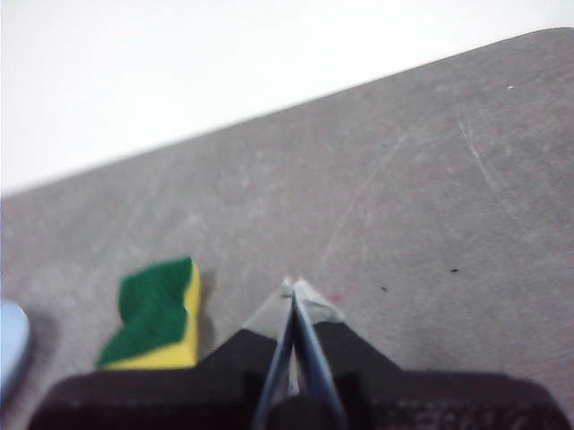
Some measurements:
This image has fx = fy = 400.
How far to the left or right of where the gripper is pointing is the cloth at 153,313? Maybe 107 millimetres to the left.
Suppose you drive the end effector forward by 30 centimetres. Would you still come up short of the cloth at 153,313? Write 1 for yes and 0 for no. 0
